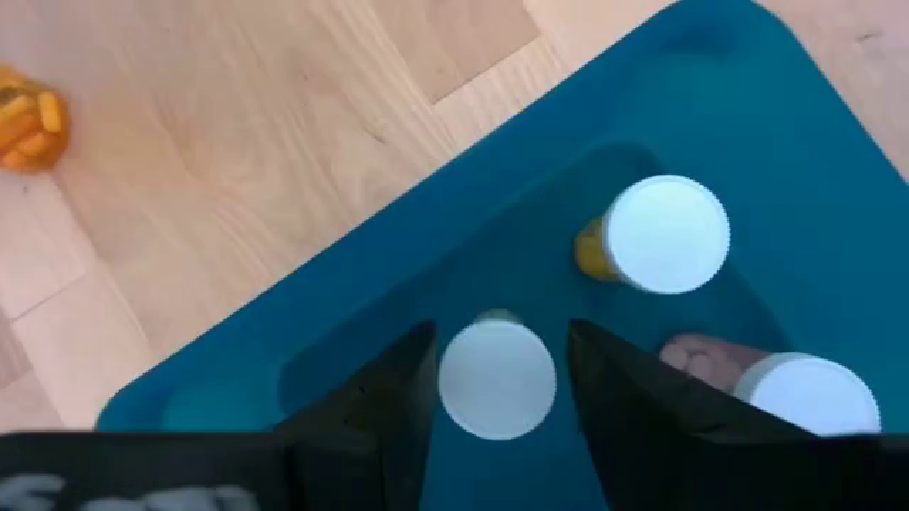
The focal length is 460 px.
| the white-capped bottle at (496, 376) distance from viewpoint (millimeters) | 100 |
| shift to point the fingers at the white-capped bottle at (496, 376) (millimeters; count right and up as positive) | [-2, -4] |
